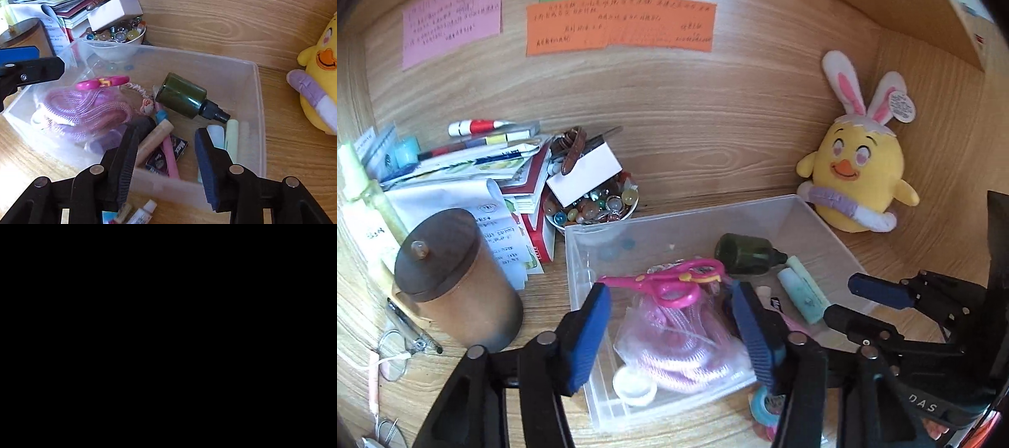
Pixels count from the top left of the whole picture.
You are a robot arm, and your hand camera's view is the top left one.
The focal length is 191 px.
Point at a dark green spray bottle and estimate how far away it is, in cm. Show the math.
Pixel: (183, 96)
Opposite edges: (187, 117), (202, 87)
Span in the image = √((202 − 187)² + (117 − 87)²) = 34 px
Actual span ≈ 4.0 cm
Distance = focal length × actual span / span in the image = 191 × 4.0 / 34 = 22.5 cm
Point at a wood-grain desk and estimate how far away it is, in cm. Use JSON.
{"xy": [306, 178], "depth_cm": 16.5}
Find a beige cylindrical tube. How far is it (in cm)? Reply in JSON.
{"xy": [154, 138], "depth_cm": 19.1}
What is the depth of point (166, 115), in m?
0.224
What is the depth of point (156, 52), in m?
0.240
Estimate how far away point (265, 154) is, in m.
0.126
